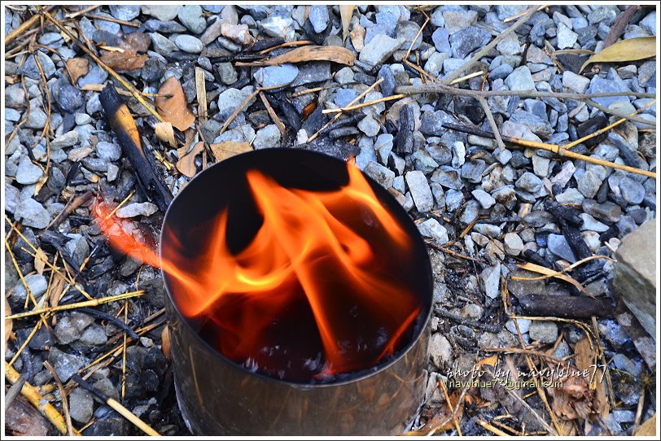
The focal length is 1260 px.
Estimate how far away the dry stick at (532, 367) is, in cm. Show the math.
Opposite edges: (512, 318), (556, 435)
Actual size: about 9.6 cm
Size in pixels = sqrt((556 - 512)^2 + (435 - 318)^2) = 125 px
Depth = focal length * actual size / size in pixels = 1260 * 9.6 / 125 = 96.8 cm
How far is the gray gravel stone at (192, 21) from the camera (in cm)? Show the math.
Opposite edges: (195, 5), (195, 34)
Actual size: about 2.5 cm
Size in pixels = 34 - 5 = 29 px
Depth = focal length * actual size / size in pixels = 1260 * 2.5 / 29 = 108.6 cm
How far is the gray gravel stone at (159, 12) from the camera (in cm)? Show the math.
Opposite edges: (141, 8), (181, 8)
Actual size: about 3.4 cm
Size in pixels = 181 - 141 = 40 px
Depth = focal length * actual size / size in pixels = 1260 * 3.4 / 40 = 107.1 cm
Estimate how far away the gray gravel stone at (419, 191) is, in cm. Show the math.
Opposite edges: (413, 170), (427, 212)
Actual size: about 3.6 cm
Size in pixels = sqrt((427 - 413)^2 + (212 - 170)^2) = 44 px
Depth = focal length * actual size / size in pixels = 1260 * 3.6 / 44 = 103.1 cm
